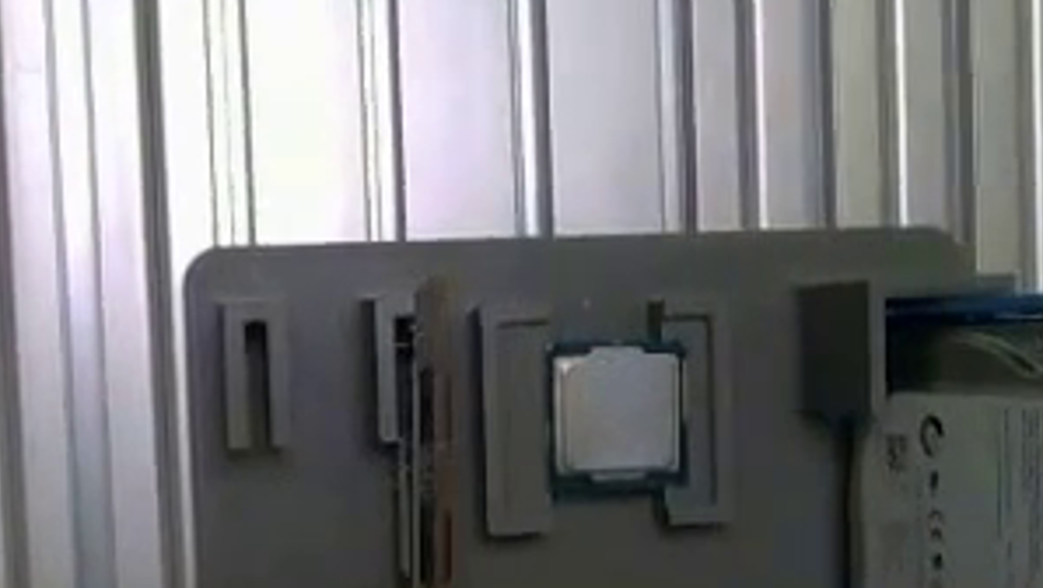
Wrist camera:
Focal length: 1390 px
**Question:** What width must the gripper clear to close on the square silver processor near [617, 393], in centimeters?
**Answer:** About 3.2 cm

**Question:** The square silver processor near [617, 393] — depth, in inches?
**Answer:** About 13.6 in

